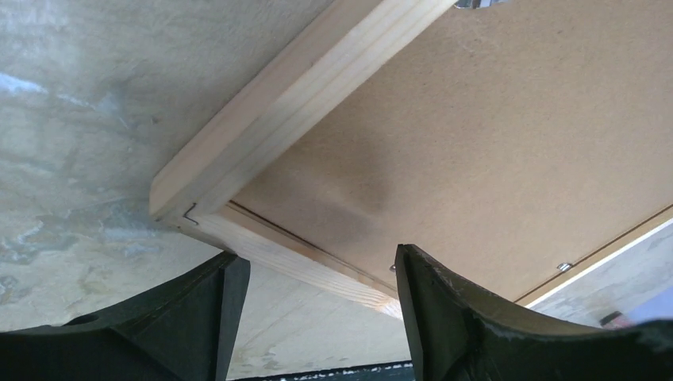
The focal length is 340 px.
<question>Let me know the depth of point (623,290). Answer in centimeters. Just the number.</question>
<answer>50.4</answer>
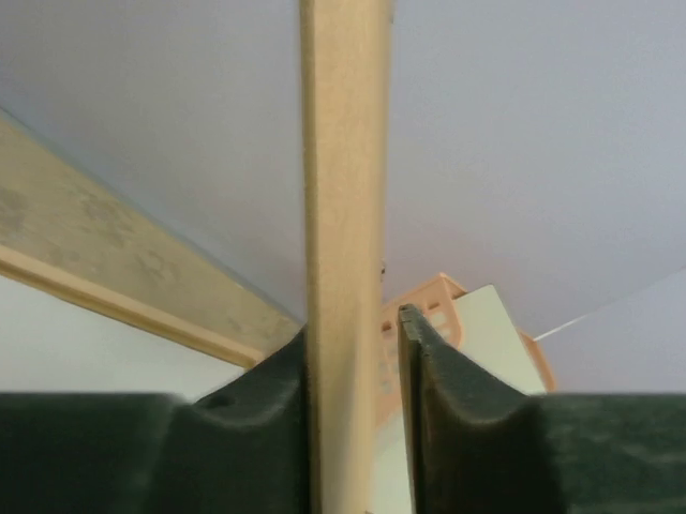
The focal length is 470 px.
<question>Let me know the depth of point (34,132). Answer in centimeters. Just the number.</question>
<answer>52.9</answer>
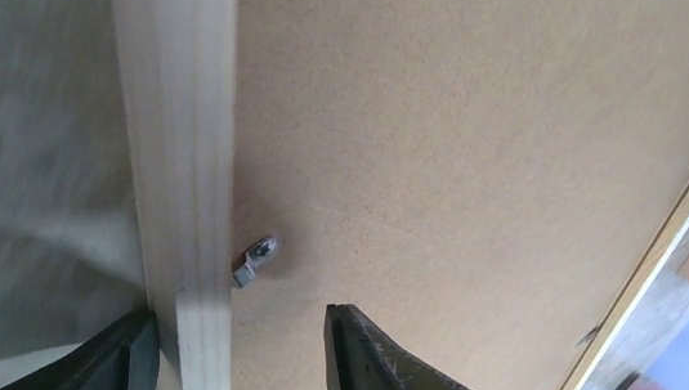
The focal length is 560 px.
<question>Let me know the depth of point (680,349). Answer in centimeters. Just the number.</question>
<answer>78.4</answer>
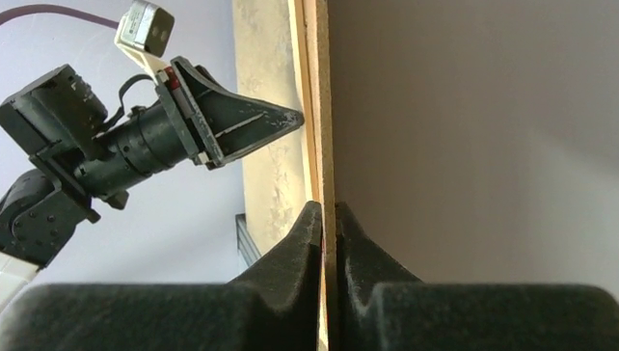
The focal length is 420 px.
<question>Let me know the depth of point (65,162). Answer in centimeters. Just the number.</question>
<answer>38.4</answer>
